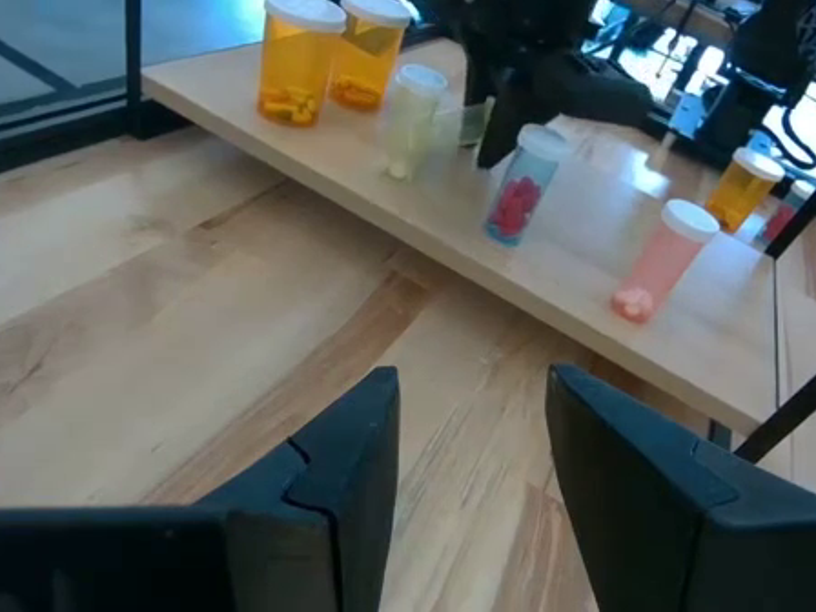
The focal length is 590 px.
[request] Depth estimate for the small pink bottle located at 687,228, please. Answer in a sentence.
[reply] Seen from the camera, the small pink bottle located at 687,228 lies at a depth of 26.9 cm.
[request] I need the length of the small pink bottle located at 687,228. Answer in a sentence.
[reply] The true length of the small pink bottle located at 687,228, not its pixel size, is 6.5 cm.
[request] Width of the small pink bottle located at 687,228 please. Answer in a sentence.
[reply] From the image, the width of the small pink bottle located at 687,228 is estimated at 2.2 cm.
